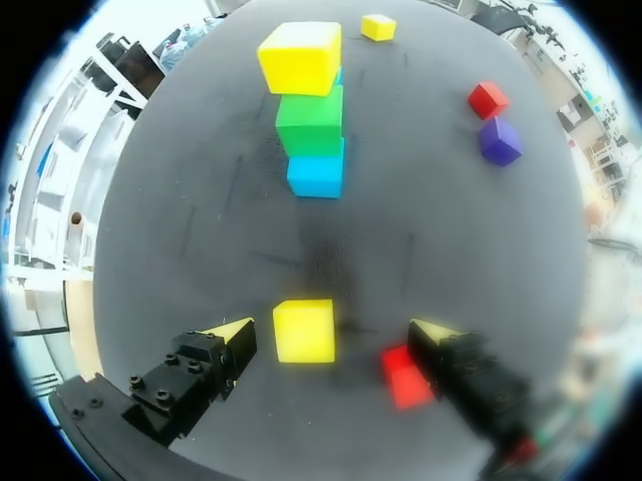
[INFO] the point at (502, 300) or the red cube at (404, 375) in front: The red cube at (404, 375)
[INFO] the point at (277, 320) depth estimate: 94 mm
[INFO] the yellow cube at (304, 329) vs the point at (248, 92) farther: The point at (248, 92)
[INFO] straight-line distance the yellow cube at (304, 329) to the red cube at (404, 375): 63 mm
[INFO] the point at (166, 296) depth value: 130 mm
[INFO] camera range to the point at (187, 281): 132 mm
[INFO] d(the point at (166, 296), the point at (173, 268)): 25 mm
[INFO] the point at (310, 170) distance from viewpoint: 109 mm
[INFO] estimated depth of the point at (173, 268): 133 mm
